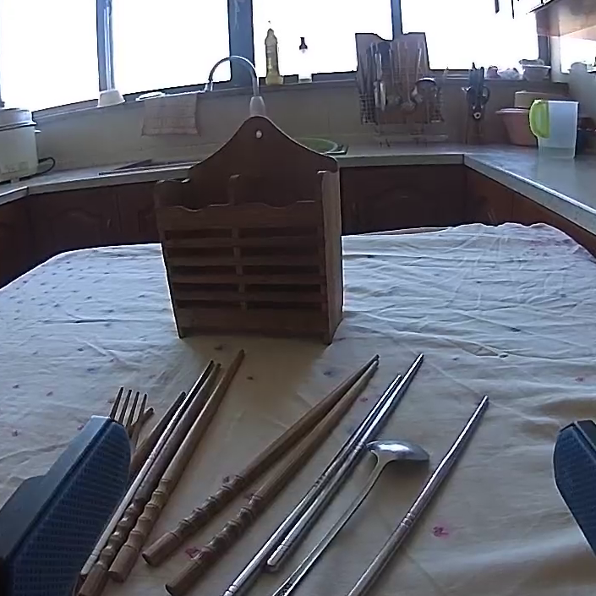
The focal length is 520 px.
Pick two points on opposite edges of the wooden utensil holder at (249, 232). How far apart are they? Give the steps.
Physical size ≈ 19.2 cm
Edges: (245, 121), (250, 334)
Size in the image = √((250 − 245)² + (334 − 121)²) = 213 px
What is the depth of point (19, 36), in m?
2.056
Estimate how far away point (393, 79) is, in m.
1.739
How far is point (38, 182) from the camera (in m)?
1.601
